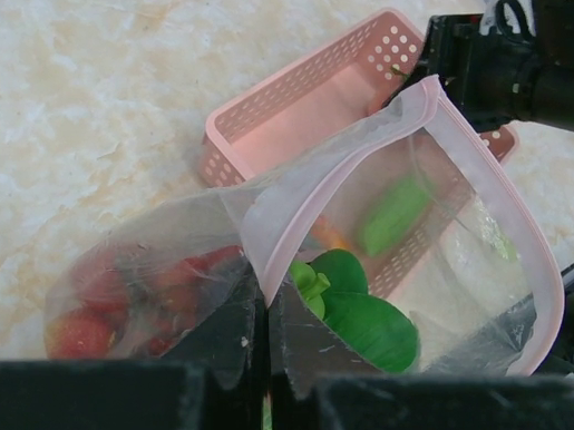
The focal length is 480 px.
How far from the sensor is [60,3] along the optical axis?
47.5cm

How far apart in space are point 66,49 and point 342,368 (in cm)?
47.7

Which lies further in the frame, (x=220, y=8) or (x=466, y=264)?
(x=220, y=8)

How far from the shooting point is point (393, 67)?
0.566 m

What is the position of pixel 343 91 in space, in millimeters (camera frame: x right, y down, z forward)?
(66, -145, 570)

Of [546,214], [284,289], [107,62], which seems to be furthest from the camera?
[546,214]

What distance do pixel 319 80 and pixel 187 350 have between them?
0.492m

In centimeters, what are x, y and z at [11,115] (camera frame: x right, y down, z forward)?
(-24.2, -8.8, 41.0)

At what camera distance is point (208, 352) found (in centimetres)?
8.2

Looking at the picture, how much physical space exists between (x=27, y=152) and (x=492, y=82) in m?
0.391

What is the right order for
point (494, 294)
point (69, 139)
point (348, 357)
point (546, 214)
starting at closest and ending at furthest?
1. point (348, 357)
2. point (494, 294)
3. point (69, 139)
4. point (546, 214)

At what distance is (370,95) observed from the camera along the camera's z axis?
58.5 centimetres

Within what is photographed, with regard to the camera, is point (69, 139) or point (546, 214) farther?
point (546, 214)

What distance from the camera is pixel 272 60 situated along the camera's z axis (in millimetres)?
551

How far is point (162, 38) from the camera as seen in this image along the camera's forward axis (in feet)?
1.656

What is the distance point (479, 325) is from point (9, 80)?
42.9 centimetres

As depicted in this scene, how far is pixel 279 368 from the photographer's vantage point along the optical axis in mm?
76

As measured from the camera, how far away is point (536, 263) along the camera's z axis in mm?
208

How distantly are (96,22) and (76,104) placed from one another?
10.3 centimetres

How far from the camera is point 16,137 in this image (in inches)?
15.90

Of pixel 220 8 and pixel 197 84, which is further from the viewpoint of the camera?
pixel 220 8

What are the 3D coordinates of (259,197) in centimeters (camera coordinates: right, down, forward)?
(-0.8, -0.5, 14.3)

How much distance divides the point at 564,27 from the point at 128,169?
0.349 metres
